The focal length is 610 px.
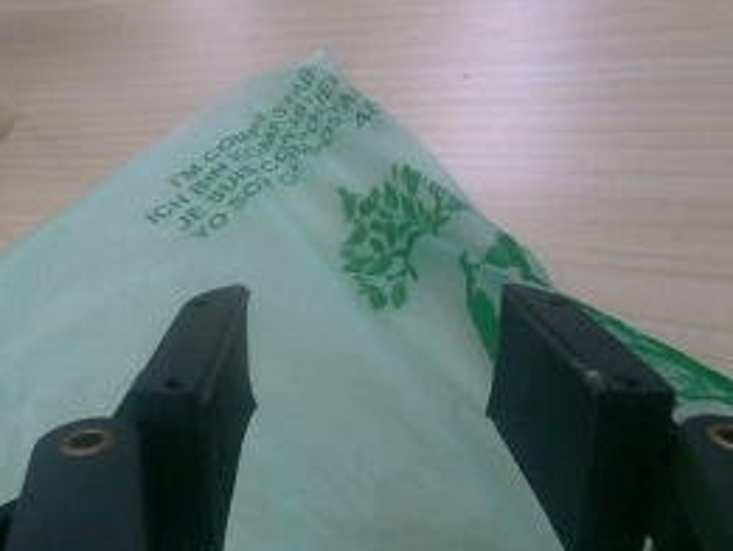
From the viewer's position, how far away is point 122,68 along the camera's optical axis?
349 mm

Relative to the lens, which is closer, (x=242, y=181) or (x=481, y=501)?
(x=481, y=501)

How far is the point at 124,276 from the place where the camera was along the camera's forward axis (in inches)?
8.77

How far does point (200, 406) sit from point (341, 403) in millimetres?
109

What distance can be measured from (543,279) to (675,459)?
11.5cm

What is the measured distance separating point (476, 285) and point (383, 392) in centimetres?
4.1

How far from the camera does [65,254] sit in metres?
0.237

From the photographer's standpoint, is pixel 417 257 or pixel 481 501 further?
pixel 417 257

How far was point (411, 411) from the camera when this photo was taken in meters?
0.172

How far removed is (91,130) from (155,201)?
0.091 m

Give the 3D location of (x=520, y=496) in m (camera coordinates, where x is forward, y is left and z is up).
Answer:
(0.152, -0.038, -0.054)

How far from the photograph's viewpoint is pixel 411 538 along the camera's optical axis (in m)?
0.148

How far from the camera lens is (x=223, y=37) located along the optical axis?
1.152 ft

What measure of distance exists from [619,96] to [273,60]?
17.1cm

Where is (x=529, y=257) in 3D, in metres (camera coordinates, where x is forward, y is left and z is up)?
(0.185, -0.048, 0.005)

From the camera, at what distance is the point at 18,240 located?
25.1 cm

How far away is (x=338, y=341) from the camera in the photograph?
19.1cm

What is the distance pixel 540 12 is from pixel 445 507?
0.253 metres

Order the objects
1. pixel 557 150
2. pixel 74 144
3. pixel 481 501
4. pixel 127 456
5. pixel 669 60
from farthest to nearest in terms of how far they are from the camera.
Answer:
pixel 74 144
pixel 669 60
pixel 557 150
pixel 481 501
pixel 127 456

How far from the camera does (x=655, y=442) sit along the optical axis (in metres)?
0.074

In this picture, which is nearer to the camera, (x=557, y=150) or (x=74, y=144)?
(x=557, y=150)

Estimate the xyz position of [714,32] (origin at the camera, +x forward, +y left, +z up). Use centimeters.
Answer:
(27.4, -14.8, 10.3)

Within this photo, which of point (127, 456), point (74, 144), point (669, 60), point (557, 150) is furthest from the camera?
point (74, 144)
